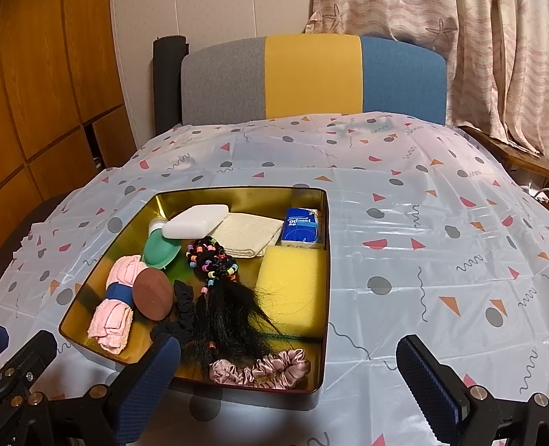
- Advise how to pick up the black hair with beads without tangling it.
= Grip the beaded part and lift slowly.
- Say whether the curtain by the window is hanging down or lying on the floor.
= hanging down
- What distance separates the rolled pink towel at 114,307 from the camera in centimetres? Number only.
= 23.1
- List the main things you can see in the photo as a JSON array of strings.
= ["gold tray", "rolled pink towel", "yellow sponge", "blue packet", "white soap bar", "folded cream cloth", "brown oval object", "black hair with colorful beads", "pink satin scrunchie", "patterned plastic sheet", "headboard", "curtain", "wooden cabinet"]
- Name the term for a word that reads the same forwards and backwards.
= palindrome
